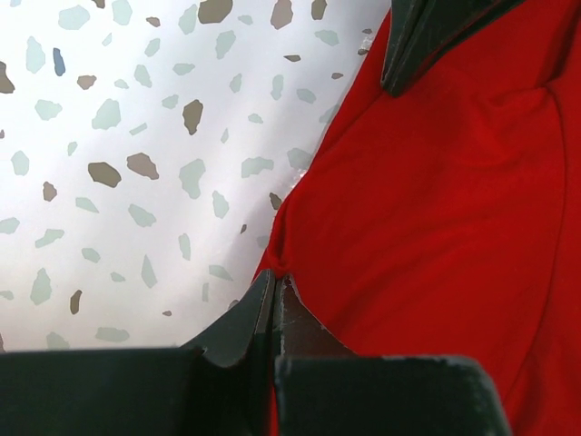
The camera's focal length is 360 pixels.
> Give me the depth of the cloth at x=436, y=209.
The cloth at x=436, y=209 has a depth from the camera of 7.2 inches.
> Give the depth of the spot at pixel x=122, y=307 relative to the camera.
The z-distance from the camera to the spot at pixel x=122, y=307 is 7.9 inches.
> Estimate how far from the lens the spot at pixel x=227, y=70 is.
The range from the camera to the spot at pixel x=227, y=70 is 7.8 inches.
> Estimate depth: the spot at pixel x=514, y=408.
The z-distance from the camera to the spot at pixel x=514, y=408 is 7.1 inches.
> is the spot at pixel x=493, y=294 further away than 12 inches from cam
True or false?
false
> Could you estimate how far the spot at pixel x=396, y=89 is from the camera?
The range from the camera to the spot at pixel x=396, y=89 is 6.7 inches.
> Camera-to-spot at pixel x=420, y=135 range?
The z-distance from the camera to the spot at pixel x=420, y=135 is 7.4 inches.
